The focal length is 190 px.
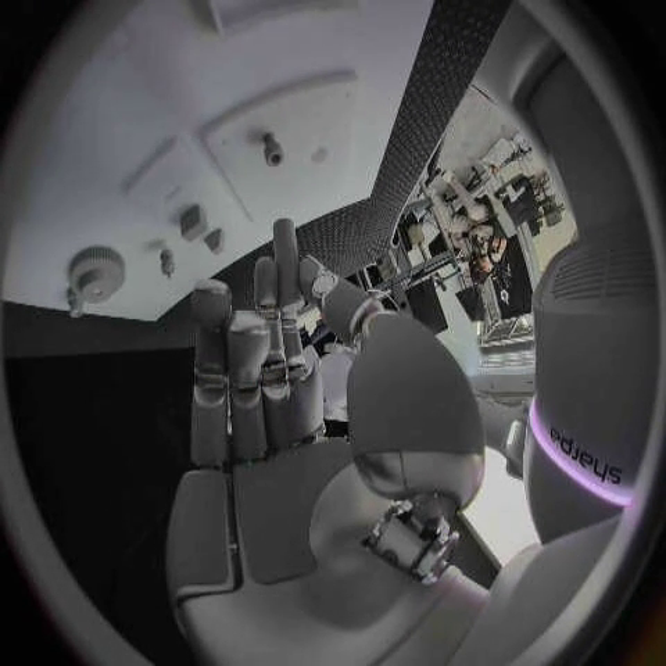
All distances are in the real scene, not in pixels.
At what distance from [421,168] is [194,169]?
0.296 meters

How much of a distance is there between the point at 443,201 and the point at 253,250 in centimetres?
294.6

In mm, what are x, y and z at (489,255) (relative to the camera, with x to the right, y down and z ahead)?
(2104, -788, 1817)

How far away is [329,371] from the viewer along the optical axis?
0.992 feet

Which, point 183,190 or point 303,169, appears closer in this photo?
point 183,190

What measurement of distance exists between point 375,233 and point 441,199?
268.4cm

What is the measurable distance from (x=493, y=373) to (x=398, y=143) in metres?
3.470

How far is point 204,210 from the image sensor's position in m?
0.133

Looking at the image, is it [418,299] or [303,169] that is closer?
[303,169]

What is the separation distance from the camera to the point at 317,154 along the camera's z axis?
0.145 meters

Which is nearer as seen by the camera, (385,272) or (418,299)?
(418,299)

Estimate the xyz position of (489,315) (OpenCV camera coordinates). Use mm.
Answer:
(2609, -200, 2346)

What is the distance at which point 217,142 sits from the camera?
0.091 m

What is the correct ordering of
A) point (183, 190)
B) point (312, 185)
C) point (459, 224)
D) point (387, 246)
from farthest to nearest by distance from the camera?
point (459, 224), point (387, 246), point (312, 185), point (183, 190)

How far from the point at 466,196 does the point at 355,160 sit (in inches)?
89.61

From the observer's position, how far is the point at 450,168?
1.430 m

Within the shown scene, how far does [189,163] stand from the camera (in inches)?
3.58

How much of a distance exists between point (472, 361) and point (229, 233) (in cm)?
387.2

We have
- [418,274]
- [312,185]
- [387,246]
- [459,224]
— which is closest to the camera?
[312,185]

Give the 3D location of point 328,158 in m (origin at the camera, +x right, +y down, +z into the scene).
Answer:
(0.000, -0.139, 0.156)

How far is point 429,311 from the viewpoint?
3.709 ft

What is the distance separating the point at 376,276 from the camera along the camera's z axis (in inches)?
80.01

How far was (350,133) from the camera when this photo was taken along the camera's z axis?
0.137 m
